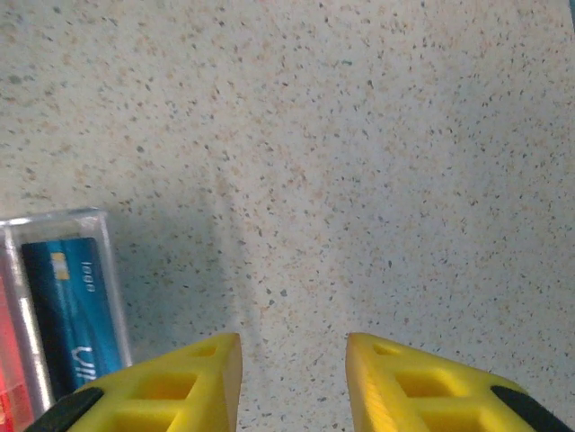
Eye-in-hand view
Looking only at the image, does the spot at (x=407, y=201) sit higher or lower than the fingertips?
higher
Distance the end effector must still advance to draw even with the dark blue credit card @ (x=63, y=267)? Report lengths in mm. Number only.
45
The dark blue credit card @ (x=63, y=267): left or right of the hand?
left
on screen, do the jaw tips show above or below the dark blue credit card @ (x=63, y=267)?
below
